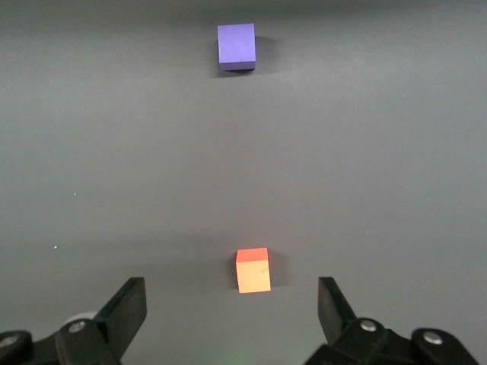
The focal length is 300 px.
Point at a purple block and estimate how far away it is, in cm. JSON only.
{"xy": [236, 37], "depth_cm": 48.7}
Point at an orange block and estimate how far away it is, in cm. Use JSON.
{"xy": [253, 260], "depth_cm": 55.6}
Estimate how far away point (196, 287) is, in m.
0.619
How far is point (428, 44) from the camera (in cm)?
52.8
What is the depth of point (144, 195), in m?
0.589
